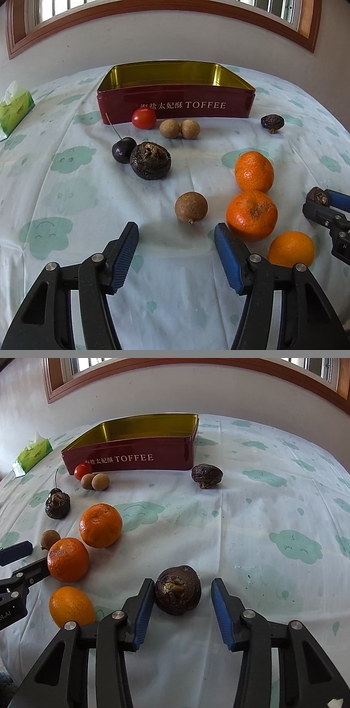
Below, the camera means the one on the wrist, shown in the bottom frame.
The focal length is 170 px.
How much distance lies between the red TOFFEE tin near <135, 459> and the dried fruit near <207, 474>, point to point?
It's about 11.0 cm.
Is the surface at <141, 429> farther from the camera than the red TOFFEE tin near <135, 459>, or is it the other way around?
That's the surface at <141, 429>.
Please determine whether the dried fruit near <207, 474> is closer to the camera than the surface at <199, 575>.
no
Is it the case that the surface at <276, 470> is closer to the camera than the surface at <310, 620>?
no
Depth of the surface at <239, 455> minus depth of the surface at <213, 627>?
It's 15.4 cm deeper.
How far is the surface at <175, 622> from me, looking through this camera?
That's 10.8 cm.
How far apart, point to point, are the surface at <276, 470> and the surface at <141, 429>?
29.6 cm
